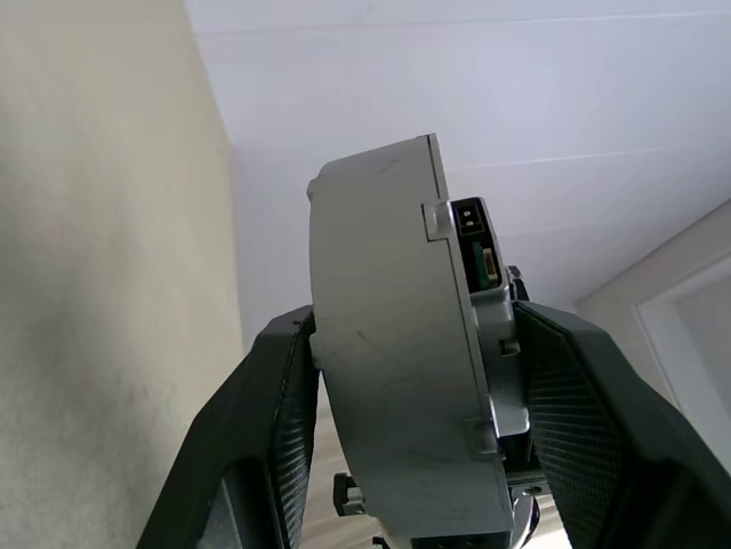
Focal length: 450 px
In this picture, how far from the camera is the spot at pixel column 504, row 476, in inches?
around 3.3 inches

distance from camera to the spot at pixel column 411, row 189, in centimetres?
around 9.7 centimetres

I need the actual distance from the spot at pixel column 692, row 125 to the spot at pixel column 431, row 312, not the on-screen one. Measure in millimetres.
around 1178 millimetres

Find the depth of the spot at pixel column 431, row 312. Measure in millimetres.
around 79 millimetres

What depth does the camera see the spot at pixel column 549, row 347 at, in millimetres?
around 79 millimetres

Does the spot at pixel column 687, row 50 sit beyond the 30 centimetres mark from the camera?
yes

